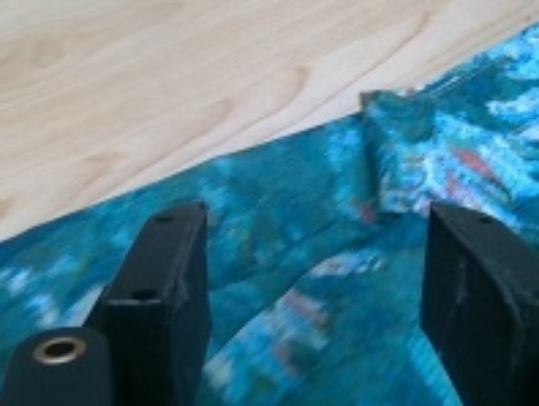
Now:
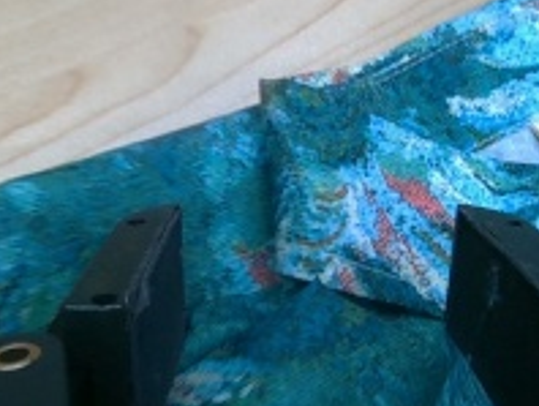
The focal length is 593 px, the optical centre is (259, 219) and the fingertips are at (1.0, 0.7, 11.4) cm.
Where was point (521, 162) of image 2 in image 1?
out of view
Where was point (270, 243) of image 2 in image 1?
[374, 198]
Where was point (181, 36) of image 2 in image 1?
[293, 74]
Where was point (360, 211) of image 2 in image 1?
[434, 170]
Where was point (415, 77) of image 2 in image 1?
[462, 91]
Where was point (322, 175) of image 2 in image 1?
[407, 148]
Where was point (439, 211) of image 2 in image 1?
[487, 170]
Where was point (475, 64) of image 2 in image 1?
[504, 79]
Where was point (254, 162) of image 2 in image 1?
[359, 146]
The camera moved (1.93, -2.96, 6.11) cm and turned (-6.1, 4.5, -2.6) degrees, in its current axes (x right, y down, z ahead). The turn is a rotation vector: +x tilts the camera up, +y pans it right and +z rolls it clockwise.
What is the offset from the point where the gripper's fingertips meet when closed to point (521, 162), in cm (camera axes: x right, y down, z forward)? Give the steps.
Match in image 1: out of view, so can't triangulate
Depth: about 13.9 cm
Right of the camera = (x - centre x) * depth / focal length = (521 - 259) * 13.9 / 593 = 6.1 cm
Down from the camera = (y - centre y) * depth / focal length = (162 - 219) * 13.9 / 593 = -1.3 cm
Offset = (right, down, depth) - fingertips = (6.1, -1.3, 13.9) - (1.0, 0.7, 11.4) = (5.1, -2.0, 2.5) cm
Between the fingers? no
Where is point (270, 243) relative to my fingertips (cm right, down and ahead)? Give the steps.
Match in image 1: (374, 198)
Lens distortion: small
Corrected for the turn = (374, 198) rotated by (6.1, -4.5, 2.6) degrees = (329, 139)
Disparity in y = 139 - 243 = -104 px
Pixels from centre = 139 - 219 = -80 px
Depth = (focal length * move down - pixels from centre * move ahead) / disparity = (593 * (-2.96) - (-80) * 6.11) / (-104) = (-1755.28 - (-488.8)) / (-104) = -1266.48 / (-104) = 12.2 cm
Right of the camera = (x - centre x) * depth / focal length = (270 - 259) * 12.2 / 593 = 0.2 cm
Down from the camera = (y - centre y) * depth / focal length = (243 - 219) * 12.2 / 593 = 0.5 cm
Offset = (right, down, depth) - fingertips = (0.2, 0.5, 12.2) - (1.0, 0.7, 11.4) = (-0.8, -0.2, 0.8) cm
Between the fingers? maybe
